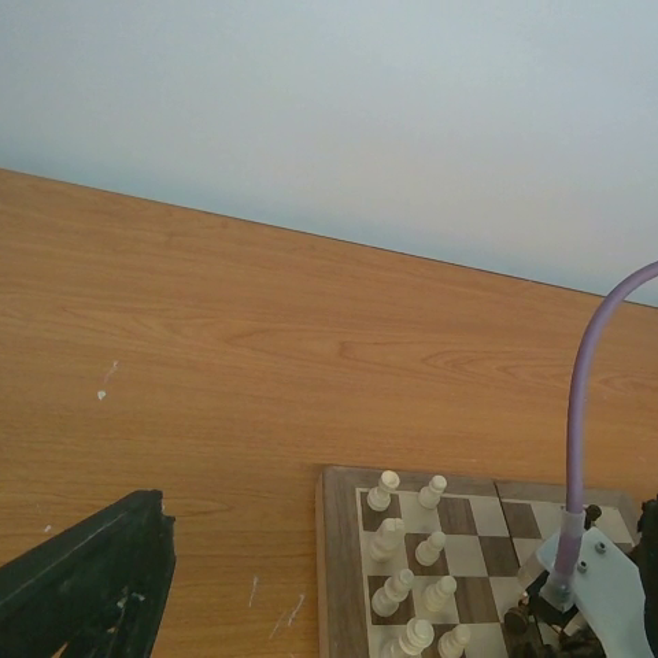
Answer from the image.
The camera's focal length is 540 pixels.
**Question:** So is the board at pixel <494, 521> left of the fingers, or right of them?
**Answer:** Right

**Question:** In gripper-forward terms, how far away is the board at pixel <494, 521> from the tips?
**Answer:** 242 mm

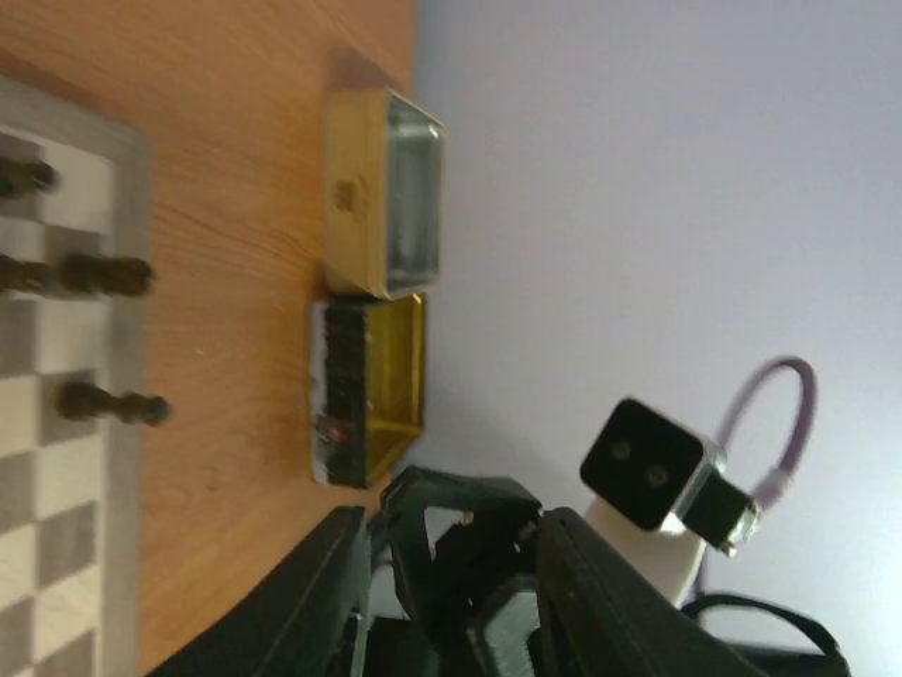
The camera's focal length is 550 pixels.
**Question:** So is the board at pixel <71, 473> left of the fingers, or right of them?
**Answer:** Left

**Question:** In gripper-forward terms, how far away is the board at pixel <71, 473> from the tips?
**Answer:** 119 mm

